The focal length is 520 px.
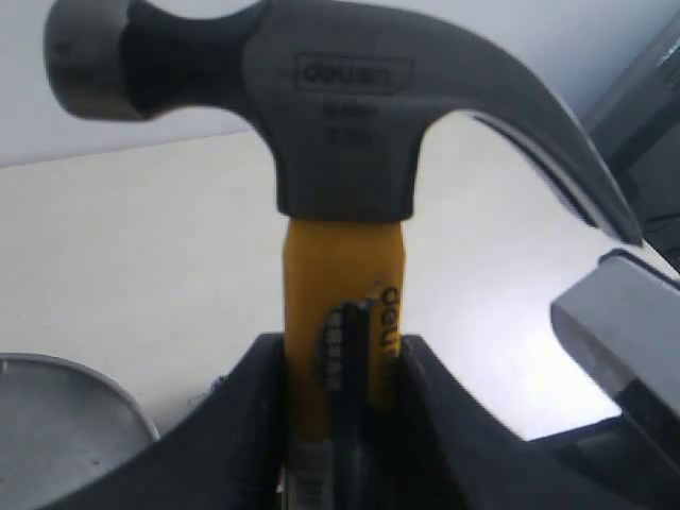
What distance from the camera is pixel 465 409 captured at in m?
0.08

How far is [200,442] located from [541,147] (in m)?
0.07

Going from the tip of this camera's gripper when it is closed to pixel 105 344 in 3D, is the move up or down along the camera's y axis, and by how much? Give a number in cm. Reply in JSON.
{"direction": "down", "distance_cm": 5.3}

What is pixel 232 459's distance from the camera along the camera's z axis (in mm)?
69

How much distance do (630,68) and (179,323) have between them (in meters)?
1.00

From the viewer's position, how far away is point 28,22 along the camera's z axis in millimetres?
371

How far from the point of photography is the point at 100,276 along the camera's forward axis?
1.402 ft

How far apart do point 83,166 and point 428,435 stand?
1.617 ft

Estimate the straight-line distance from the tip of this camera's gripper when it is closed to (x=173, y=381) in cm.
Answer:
31.2

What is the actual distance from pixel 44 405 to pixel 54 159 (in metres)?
0.24

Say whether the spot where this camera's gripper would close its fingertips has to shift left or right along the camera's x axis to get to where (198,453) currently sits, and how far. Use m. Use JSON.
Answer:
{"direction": "left", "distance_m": 0.020}

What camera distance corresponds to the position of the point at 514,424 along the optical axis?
487mm

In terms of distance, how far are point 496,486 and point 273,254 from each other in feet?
1.50

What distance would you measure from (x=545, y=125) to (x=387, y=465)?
0.07m

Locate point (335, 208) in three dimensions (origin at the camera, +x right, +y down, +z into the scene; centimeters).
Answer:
(-0.1, -0.4, 8.9)

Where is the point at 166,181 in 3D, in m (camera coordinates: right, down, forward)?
(-0.171, -0.050, 0.522)

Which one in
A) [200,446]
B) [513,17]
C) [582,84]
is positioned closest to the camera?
[200,446]

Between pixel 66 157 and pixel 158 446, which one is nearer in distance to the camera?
pixel 158 446

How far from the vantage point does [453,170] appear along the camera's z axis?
0.73m

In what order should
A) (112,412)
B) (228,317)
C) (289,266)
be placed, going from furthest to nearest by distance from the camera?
(228,317) → (112,412) → (289,266)

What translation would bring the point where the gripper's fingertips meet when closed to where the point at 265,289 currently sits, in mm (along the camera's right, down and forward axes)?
(-69, 22, 361)

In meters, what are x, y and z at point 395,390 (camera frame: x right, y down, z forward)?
(0.011, 0.031, 0.103)

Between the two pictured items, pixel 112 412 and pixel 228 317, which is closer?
pixel 112 412

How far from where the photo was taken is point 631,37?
92.7 centimetres

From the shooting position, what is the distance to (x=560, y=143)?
0.09 meters

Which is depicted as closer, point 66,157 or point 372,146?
point 372,146

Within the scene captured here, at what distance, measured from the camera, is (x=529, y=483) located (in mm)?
64
